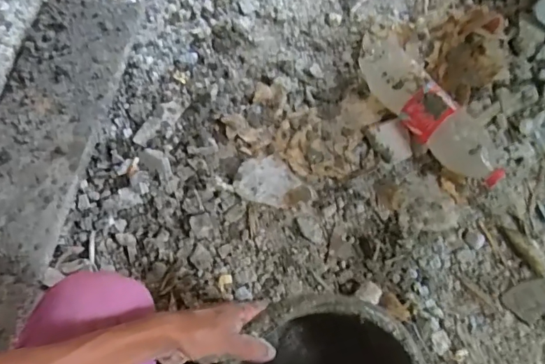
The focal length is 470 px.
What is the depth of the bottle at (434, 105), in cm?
81.9
